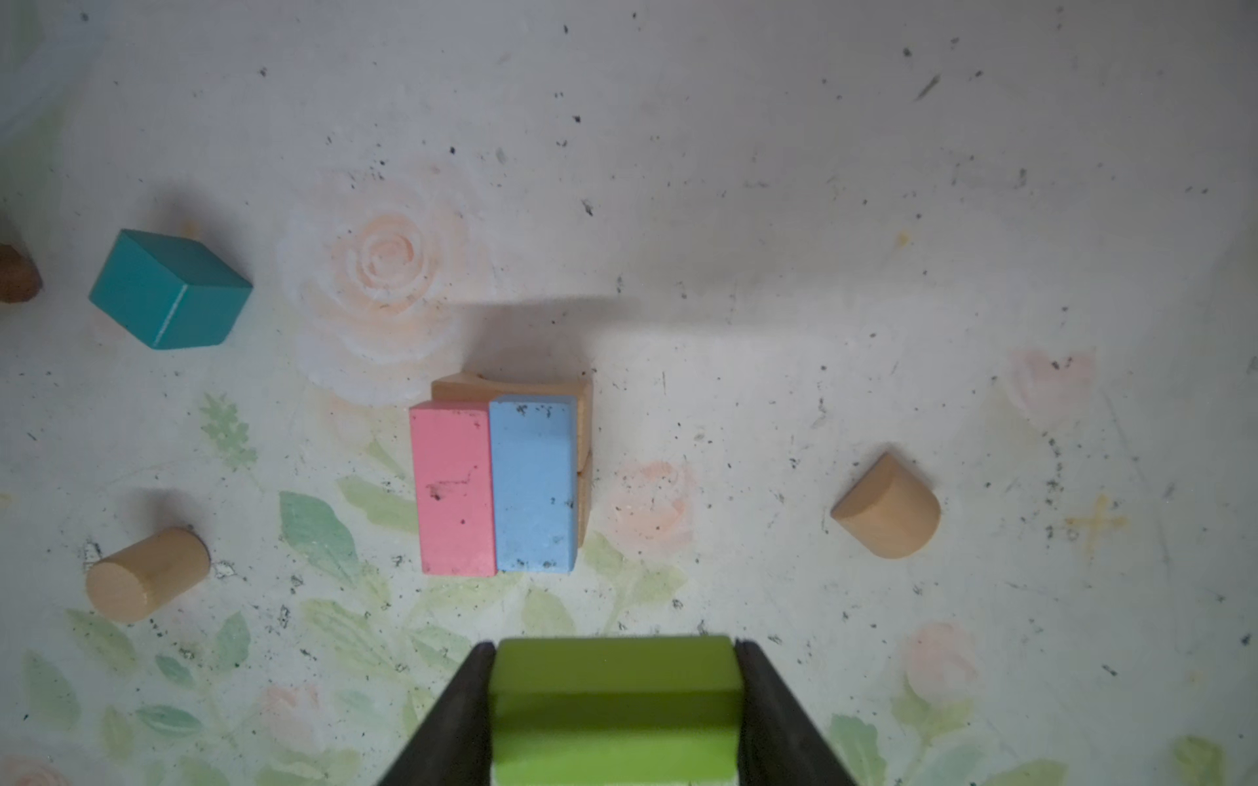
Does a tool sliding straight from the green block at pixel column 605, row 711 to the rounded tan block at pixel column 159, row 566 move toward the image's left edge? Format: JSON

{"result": "yes"}

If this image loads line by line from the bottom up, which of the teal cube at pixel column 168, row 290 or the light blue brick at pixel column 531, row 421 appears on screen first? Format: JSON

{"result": "the light blue brick"}

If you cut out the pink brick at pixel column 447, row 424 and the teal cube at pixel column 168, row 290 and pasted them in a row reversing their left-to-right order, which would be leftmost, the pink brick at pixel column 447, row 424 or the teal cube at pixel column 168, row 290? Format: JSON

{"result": "the pink brick"}

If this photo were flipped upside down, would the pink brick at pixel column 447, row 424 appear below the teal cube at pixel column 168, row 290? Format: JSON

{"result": "no"}

